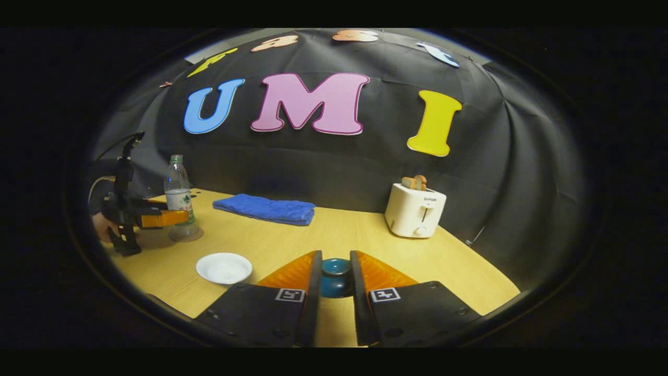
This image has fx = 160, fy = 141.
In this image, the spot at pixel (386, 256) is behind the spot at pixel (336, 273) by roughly 18.4 cm.
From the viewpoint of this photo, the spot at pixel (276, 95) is 37.4 cm away.
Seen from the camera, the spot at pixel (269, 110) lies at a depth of 40.1 cm.
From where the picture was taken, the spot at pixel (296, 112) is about 41.0 cm away.
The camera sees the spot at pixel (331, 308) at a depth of 15.6 cm.
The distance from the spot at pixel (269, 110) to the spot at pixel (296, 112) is 9.7 cm.
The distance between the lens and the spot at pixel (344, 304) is 16.6 cm.
